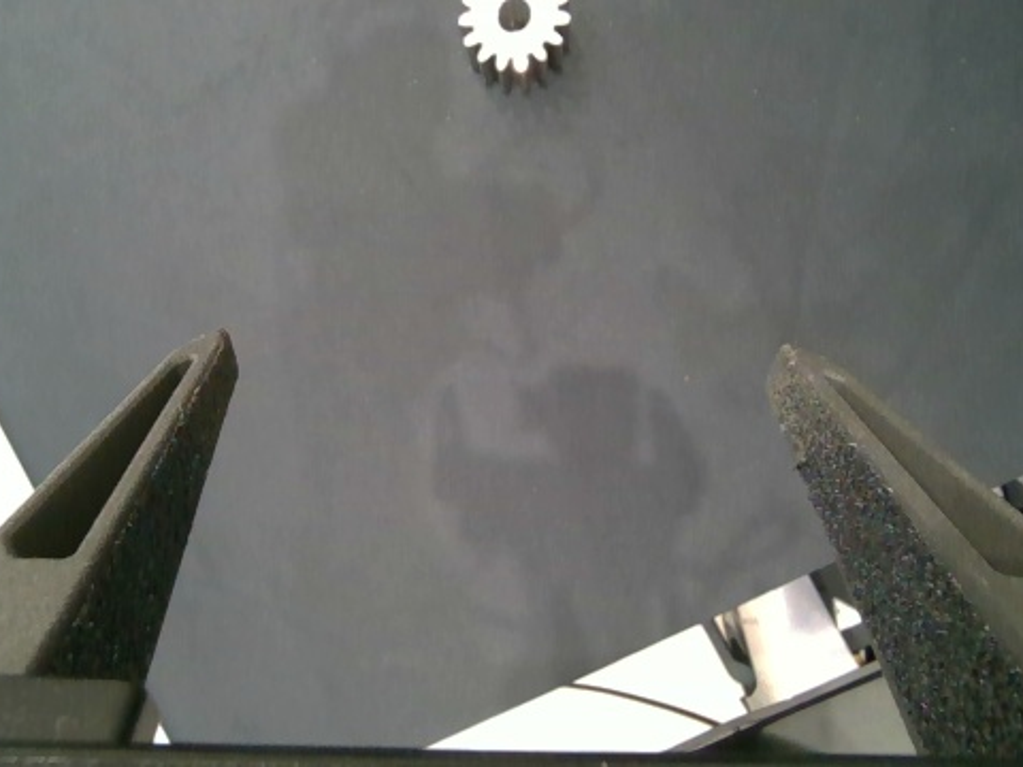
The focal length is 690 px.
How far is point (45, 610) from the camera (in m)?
0.070
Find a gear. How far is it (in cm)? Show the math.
Pixel: (514, 30)
Edges: (465, 45), (565, 45)
Span in the image = 565 - 465 = 100 px
Actual span ≈ 4.6 cm
Distance = focal length · actual span / span in the image = 690 · 4.6 / 100 = 31.7 cm
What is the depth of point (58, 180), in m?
0.388
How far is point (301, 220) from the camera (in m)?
0.370
